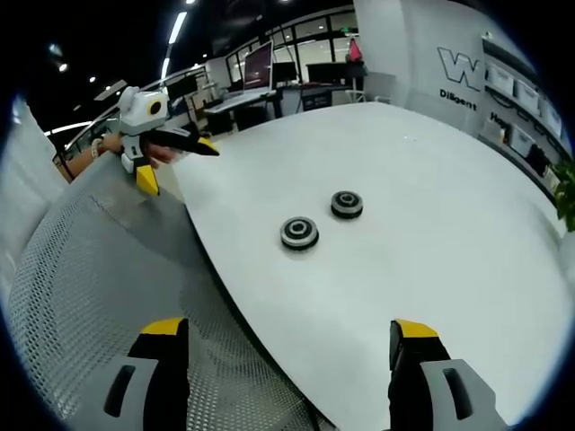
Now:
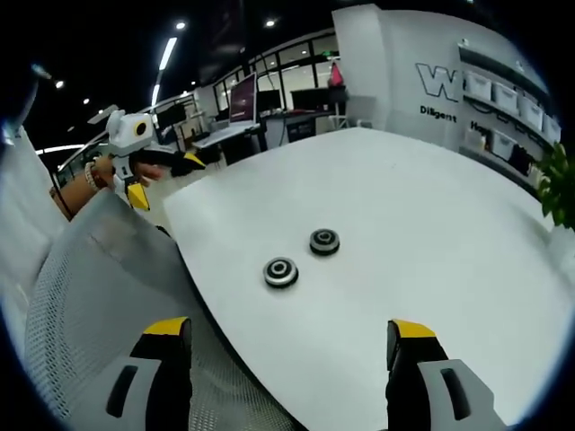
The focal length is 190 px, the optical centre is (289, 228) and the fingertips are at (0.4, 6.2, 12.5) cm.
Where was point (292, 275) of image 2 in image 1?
[312, 237]
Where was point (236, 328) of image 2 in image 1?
[247, 293]
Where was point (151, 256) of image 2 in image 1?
[158, 221]
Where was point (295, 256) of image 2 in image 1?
[315, 216]
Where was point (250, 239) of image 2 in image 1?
[265, 199]
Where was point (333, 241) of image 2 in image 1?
[356, 204]
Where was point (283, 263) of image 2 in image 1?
[303, 223]
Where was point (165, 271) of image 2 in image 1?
[172, 235]
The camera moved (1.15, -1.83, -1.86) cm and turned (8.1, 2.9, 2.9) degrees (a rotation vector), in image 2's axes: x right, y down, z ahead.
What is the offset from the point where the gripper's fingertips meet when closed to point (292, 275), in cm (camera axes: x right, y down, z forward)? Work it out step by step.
In image 1: (312, 237)
Lens distortion: too large to triangulate
Depth by eye ≈ 22.4 cm
Right of the camera = (x - centre x) · depth / focal length = (292 - 289) · 22.4 / 190 = 0.4 cm
Down from the camera = (y - centre y) · depth / focal length = (275 - 228) · 22.4 / 190 = 5.5 cm
From the fingertips = (right, down, depth) - fingertips = (0.4, 5.5, 22.4) - (0.4, 6.2, 12.5) = (0.0, -0.7, 9.9) cm
Would the fingertips close on that exact spot? no
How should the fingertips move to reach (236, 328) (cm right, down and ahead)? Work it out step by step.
In image 1: (247, 293)
Lens distortion: too large to triangulate
Depth by eye ≈ 19.1 cm
Right of the camera ≈ -6.1 cm
Down from the camera ≈ 11.4 cm
From the fingertips = (right, down, depth) - fingertips = (-6.1, 11.4, 19.1) - (0.4, 6.2, 12.5) = (-6.5, 5.2, 6.6) cm
Would the fingertips close on that exact spot? no
